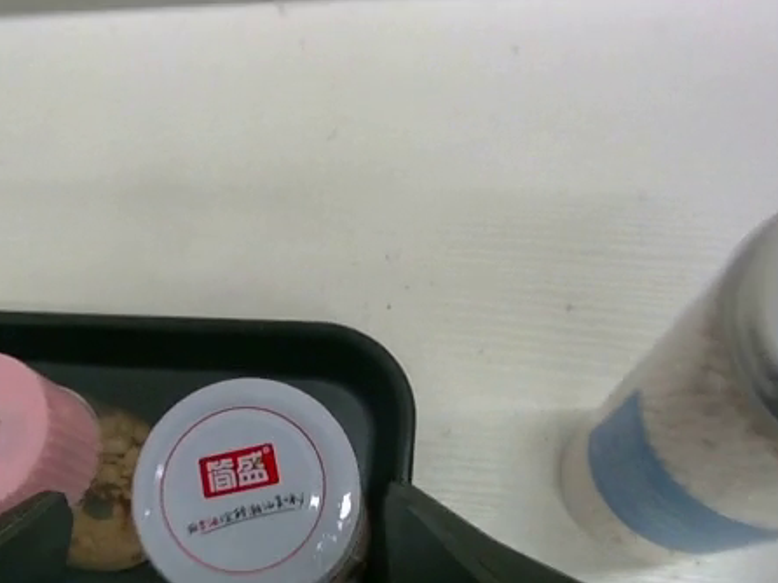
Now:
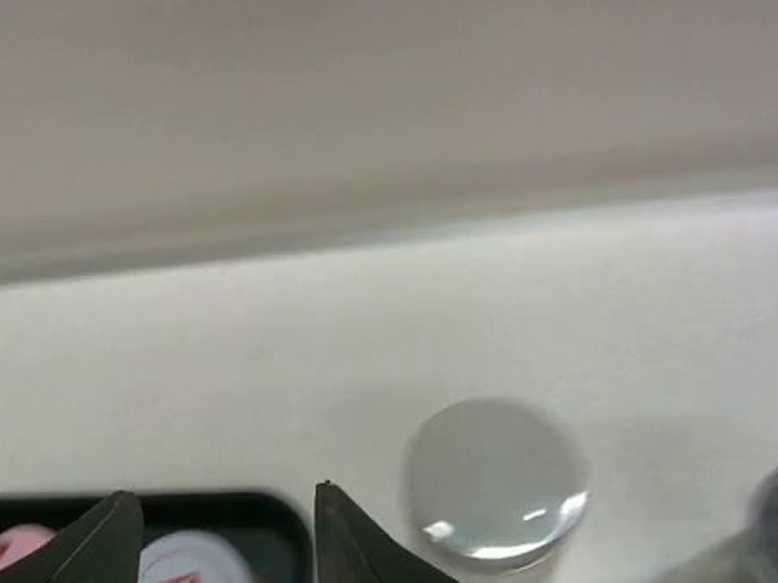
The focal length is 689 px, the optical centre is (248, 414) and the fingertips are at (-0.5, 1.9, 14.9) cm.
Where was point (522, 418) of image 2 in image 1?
out of view
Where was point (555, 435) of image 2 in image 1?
out of view
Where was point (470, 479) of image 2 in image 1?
out of view
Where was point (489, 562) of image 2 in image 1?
out of view
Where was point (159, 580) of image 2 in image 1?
[207, 452]
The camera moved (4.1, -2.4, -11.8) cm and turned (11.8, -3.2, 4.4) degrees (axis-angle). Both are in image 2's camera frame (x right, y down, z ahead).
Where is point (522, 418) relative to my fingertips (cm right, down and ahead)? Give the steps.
In image 1: out of view, so can't triangulate
Depth ≈ 23.0 cm
Right of the camera = (x - centre x) * depth / focal length = (522 - 248) * 23.0 / 689 = 9.1 cm
Down from the camera = (y - centre y) * depth / focal length = (418 - 414) * 23.0 / 689 = 0.1 cm
From the fingertips = (right, down, depth) - fingertips = (9.1, 0.1, 23.0) - (-0.5, 1.9, 14.9) = (9.6, -1.8, 8.1) cm
Is that point where the fingertips would close? no
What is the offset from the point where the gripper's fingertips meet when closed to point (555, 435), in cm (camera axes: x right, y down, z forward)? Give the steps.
In image 1: out of view, so can't triangulate
Depth ≈ 22.4 cm
Right of the camera = (x - centre x) * depth / focal length = (555 - 248) * 22.4 / 689 = 10.0 cm
Down from the camera = (y - centre y) * depth / focal length = (435 - 414) * 22.4 / 689 = 0.7 cm
From the fingertips = (right, down, depth) - fingertips = (10.0, 0.7, 22.4) - (-0.5, 1.9, 14.9) = (10.5, -1.2, 7.5) cm
Is that point where the fingertips would close? no
